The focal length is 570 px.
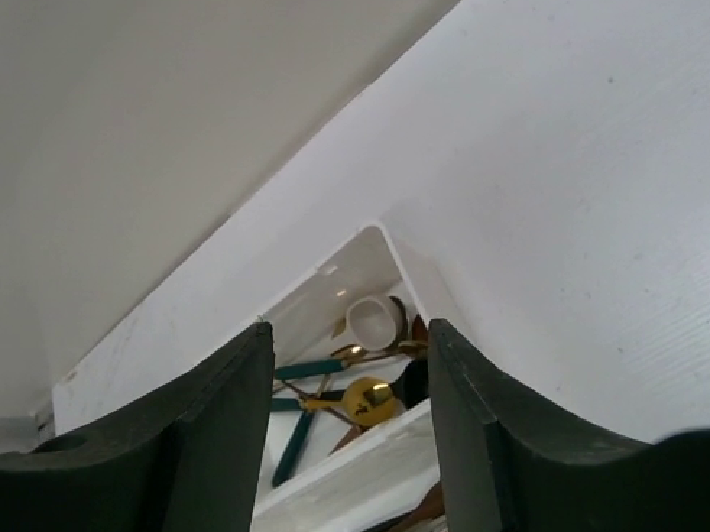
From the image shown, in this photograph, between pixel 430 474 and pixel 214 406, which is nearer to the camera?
pixel 214 406

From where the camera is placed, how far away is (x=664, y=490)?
3.6 centimetres

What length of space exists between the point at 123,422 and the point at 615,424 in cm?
36.9

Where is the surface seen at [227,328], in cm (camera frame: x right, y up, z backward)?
(-14.1, -7.0, -63.9)

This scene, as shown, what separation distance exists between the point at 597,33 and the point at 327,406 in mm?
380

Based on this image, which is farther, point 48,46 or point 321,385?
point 321,385

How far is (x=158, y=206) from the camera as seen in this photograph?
0.623 metres

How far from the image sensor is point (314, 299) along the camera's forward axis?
0.486 m

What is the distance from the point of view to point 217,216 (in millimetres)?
676

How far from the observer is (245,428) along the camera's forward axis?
0.377 ft

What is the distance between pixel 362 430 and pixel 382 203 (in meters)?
0.207

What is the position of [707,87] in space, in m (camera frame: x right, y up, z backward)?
(0.244, 0.123, -0.383)

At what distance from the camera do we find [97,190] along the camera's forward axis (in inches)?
22.43

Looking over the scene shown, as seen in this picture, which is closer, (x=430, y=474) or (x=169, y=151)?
(x=430, y=474)

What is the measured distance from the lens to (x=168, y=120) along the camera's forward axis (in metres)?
0.535

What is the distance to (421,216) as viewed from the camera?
0.510 m

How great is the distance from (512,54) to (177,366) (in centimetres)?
49.8

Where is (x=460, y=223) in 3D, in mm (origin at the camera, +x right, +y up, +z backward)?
(90, 36, -484)

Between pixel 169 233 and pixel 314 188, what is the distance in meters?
0.191

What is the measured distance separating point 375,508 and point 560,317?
0.216 m

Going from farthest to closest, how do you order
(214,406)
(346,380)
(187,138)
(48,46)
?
(187,138) → (346,380) → (48,46) → (214,406)

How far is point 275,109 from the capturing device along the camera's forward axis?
0.573 metres

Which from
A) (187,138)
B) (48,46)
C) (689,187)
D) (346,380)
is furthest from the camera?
(187,138)
